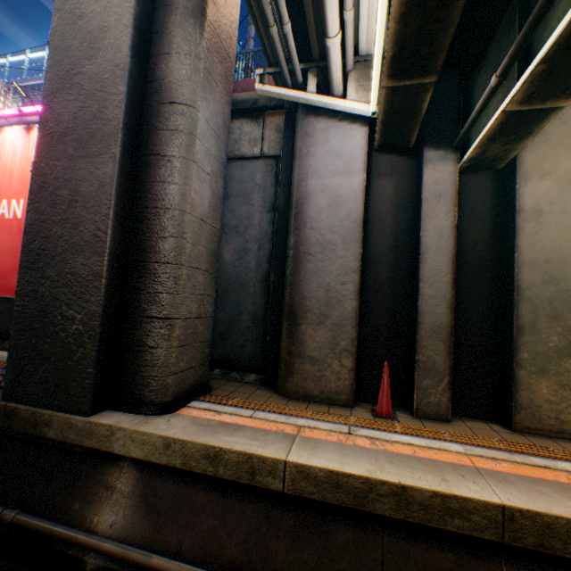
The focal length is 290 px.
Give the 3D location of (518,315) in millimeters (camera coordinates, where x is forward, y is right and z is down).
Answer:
(4289, 3505, 449)

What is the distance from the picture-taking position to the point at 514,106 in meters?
3.34

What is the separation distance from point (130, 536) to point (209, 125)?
5.64 m

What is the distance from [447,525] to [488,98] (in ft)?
15.5

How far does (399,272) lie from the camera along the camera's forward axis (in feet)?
16.6

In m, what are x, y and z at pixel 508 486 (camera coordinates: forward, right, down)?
(2.81, 2.19, 1.98)

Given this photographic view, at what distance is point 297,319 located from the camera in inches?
199

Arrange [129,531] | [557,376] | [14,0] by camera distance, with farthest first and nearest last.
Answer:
[14,0], [557,376], [129,531]

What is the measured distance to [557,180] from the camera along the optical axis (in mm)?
4312

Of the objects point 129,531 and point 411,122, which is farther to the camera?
point 411,122

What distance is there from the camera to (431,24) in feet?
9.61

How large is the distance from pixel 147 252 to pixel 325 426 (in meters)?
3.51

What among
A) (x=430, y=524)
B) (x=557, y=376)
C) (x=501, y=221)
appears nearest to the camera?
(x=430, y=524)

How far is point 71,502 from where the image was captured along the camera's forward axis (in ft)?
11.1

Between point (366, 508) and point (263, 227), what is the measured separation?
16.6 feet

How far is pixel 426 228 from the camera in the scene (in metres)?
4.67

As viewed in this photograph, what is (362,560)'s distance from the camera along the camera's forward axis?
2693mm

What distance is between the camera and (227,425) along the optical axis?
3760 mm

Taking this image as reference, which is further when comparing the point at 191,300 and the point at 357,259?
the point at 357,259

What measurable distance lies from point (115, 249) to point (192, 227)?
109 cm

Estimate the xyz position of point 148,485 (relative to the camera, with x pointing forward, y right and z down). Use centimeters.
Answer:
(334, -160, 235)

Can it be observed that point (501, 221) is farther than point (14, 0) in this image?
No

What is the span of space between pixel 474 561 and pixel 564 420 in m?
2.77
